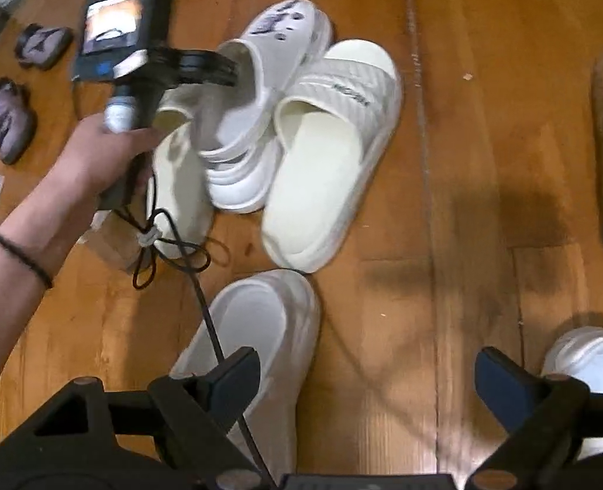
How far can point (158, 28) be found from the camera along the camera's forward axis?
0.975 ft

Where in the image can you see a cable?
(189, 257)

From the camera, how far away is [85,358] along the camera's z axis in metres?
0.514

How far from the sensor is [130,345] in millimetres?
485

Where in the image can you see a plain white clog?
(260, 344)

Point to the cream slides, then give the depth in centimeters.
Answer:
[329,151], 42.2 centimeters

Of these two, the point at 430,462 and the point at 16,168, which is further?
the point at 16,168

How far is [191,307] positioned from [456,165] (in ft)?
1.020

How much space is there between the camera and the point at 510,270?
1.127 feet

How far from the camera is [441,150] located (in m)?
0.404

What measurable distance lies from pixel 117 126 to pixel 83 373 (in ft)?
1.158

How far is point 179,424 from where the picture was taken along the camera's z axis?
76 mm

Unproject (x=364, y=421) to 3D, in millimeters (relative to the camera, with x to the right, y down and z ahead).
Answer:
(51, 153, 355)

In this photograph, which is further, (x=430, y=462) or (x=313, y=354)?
(x=313, y=354)

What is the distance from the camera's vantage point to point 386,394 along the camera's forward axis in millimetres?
355

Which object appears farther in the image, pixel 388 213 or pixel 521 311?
pixel 388 213

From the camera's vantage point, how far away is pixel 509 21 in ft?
1.379

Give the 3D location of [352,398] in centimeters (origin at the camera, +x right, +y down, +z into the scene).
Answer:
(4.2, 13.5, 36.6)

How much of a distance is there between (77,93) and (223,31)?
13.62 inches

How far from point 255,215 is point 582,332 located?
0.336m
